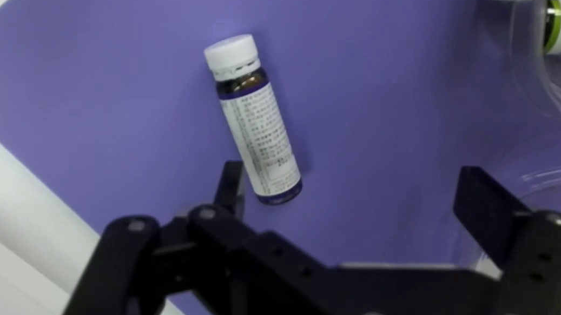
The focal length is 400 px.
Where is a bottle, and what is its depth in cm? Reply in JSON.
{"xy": [244, 86], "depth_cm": 16.9}
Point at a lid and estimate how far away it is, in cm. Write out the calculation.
Location: (231, 53)
Edge pixels: (206, 60), (255, 45)
Span in pixels = sqrt((255 - 206)**2 + (60 - 45)**2) = 51 px
Actual span ~ 2.2 cm
Distance = focal length * actual span / span in pixels = 400 * 2.2 / 51 = 17.3 cm
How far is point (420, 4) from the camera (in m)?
0.181
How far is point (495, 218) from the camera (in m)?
0.132
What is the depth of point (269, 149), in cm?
18.1
